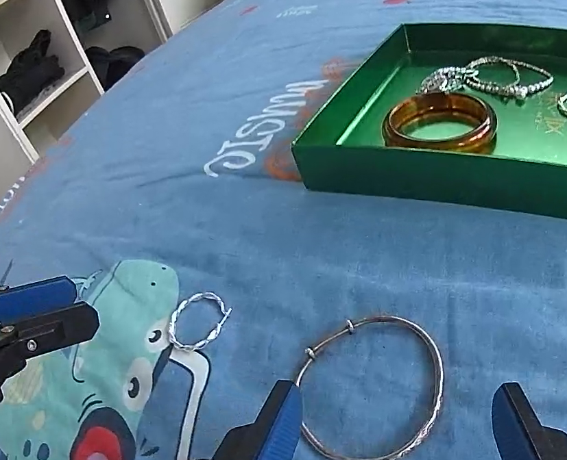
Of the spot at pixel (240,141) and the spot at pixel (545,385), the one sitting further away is the spot at pixel (240,141).
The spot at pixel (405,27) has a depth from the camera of 14.4 in.
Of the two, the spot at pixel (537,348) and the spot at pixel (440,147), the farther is the spot at pixel (440,147).
